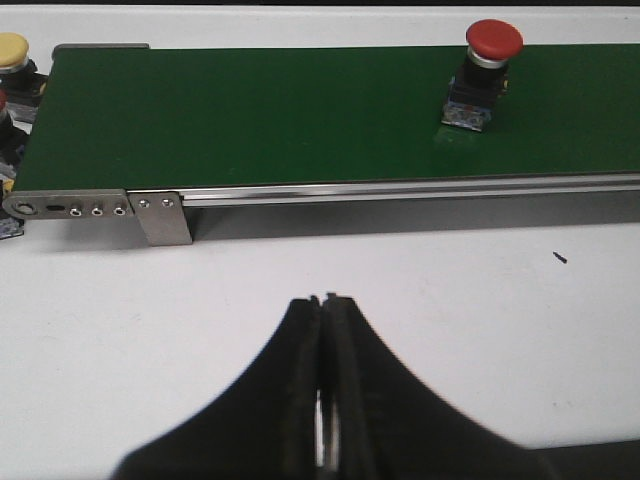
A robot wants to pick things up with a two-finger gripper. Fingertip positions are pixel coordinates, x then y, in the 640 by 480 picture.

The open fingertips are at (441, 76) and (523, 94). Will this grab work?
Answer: Yes

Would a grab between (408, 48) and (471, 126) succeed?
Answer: No

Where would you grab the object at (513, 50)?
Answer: [[440, 63], [522, 80]]

